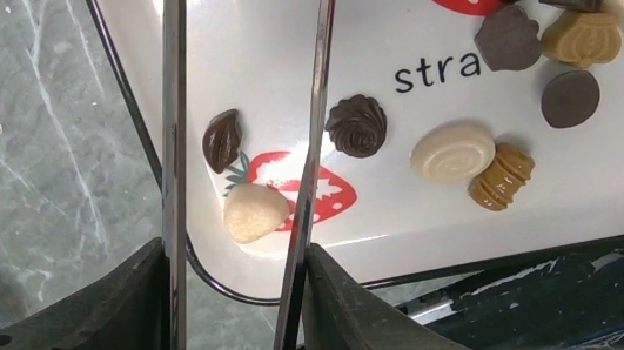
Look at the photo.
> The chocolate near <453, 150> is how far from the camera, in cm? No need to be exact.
24 centimetres
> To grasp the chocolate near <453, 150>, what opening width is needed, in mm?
39 millimetres
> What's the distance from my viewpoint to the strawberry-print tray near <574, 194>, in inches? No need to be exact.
10 inches
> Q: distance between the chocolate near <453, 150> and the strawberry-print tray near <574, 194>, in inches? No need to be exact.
3 inches
